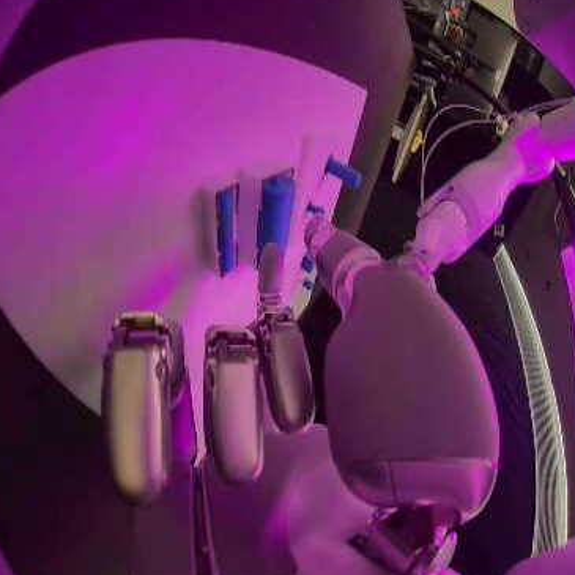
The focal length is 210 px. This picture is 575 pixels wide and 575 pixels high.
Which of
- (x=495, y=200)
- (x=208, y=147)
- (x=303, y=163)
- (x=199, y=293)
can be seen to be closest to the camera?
(x=208, y=147)

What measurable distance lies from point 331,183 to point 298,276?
12.9cm

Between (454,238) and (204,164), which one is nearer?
(204,164)

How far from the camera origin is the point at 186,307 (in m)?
0.15

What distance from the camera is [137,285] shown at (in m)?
0.11

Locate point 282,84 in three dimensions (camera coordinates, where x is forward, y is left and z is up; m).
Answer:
(0.132, 0.006, 0.119)

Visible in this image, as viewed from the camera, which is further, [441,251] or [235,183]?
[441,251]

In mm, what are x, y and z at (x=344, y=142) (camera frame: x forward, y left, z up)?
(271, -76, 166)

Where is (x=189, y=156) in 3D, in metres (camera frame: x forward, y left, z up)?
(0.103, 0.054, 0.057)

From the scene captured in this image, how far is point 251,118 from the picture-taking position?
0.13 metres

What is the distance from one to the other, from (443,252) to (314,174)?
266 mm

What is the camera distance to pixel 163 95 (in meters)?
0.07

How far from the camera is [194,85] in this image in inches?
3.35

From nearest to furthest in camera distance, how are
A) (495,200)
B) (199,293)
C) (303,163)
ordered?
(199,293), (303,163), (495,200)

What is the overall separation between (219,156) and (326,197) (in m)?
0.22

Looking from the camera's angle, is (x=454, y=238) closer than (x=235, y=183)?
No

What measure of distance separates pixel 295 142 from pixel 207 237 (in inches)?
4.12

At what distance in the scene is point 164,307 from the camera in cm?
13.2

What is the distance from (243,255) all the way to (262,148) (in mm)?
68

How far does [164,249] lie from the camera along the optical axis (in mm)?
115

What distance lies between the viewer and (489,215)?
290 millimetres

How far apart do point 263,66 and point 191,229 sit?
3.76 inches

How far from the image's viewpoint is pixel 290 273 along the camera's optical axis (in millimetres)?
314
